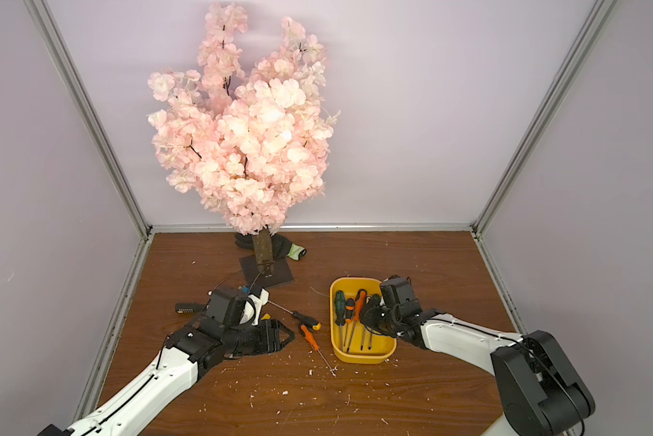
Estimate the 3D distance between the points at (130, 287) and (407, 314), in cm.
85.1
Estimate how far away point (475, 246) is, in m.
1.201
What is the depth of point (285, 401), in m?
0.861
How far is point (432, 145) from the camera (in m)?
1.074
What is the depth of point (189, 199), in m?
0.740
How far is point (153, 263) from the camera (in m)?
1.159
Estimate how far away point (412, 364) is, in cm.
91.4
